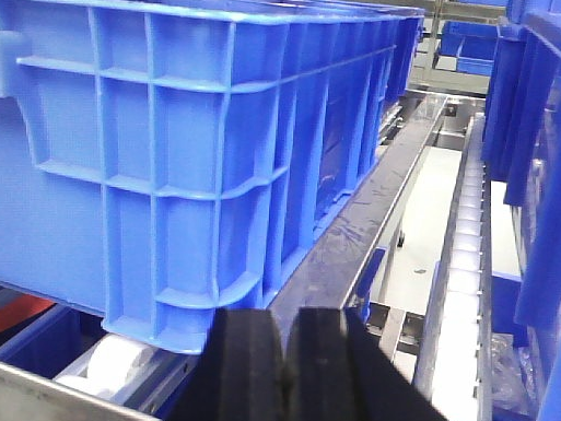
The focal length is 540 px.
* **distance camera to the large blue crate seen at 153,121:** 23 centimeters
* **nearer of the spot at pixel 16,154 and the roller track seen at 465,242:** The spot at pixel 16,154
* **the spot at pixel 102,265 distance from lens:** 28 centimeters
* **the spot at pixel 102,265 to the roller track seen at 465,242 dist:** 33 centimeters
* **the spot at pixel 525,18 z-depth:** 53 centimeters
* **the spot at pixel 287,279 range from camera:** 34 centimeters
